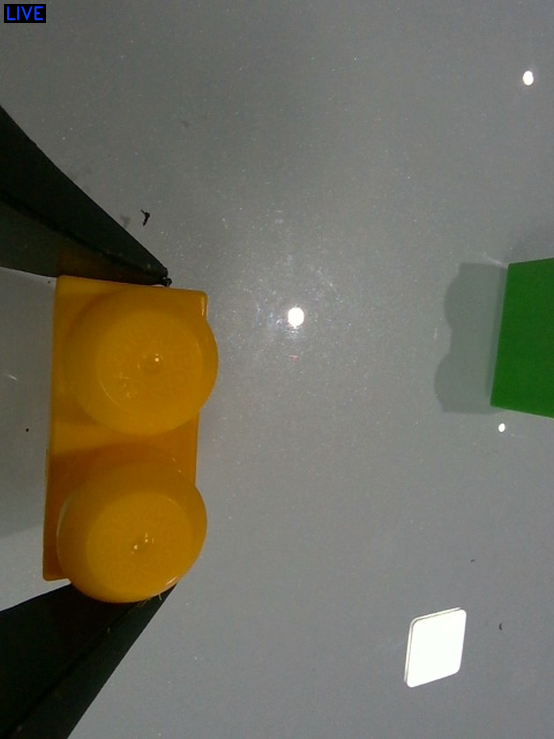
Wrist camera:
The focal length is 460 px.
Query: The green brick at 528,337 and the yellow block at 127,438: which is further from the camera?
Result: the green brick
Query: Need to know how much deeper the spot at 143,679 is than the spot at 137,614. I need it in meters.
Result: 0.063 m
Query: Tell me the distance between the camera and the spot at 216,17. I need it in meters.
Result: 0.138 m
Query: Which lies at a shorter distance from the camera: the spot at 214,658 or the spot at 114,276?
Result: the spot at 114,276
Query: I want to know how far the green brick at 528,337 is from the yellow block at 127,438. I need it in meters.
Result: 0.167 m
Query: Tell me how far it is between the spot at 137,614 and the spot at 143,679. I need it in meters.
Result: 0.085 m
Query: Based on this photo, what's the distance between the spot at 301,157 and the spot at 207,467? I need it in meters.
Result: 0.107 m
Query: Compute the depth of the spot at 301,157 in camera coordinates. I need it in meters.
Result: 0.154 m
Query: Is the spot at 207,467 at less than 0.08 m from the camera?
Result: no
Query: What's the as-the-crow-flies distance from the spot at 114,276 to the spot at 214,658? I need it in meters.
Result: 0.136 m
